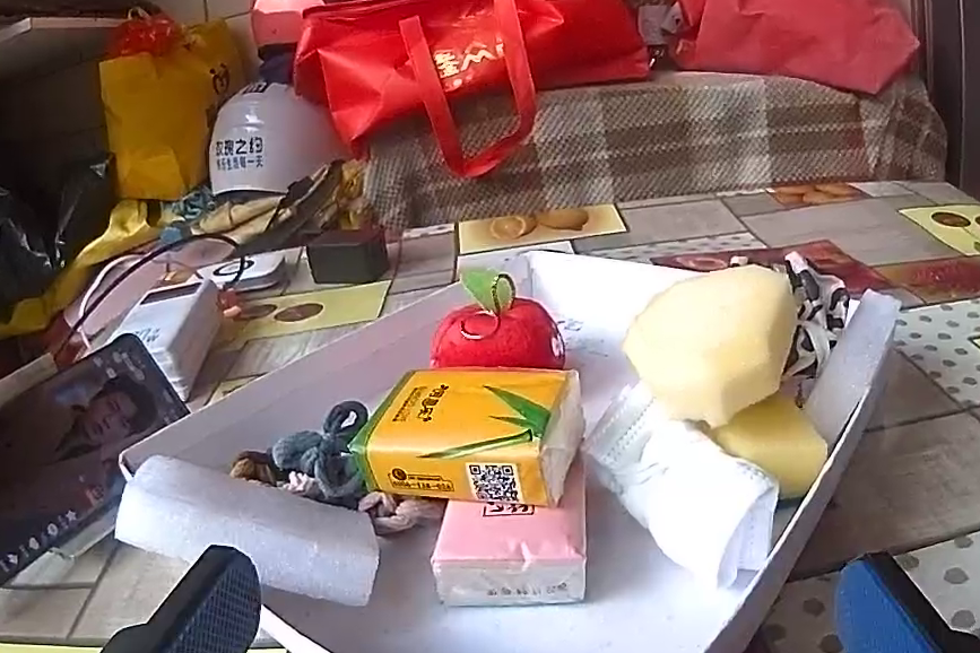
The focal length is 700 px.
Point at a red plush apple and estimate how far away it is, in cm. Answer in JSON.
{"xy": [494, 334], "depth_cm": 33.3}
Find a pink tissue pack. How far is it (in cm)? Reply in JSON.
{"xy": [510, 551], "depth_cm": 21.6}
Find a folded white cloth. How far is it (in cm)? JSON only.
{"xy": [687, 478], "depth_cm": 23.0}
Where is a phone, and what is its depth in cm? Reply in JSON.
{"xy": [35, 460], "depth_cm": 26.3}
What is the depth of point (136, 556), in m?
0.27
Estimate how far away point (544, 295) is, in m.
0.46
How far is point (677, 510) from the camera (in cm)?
22.6
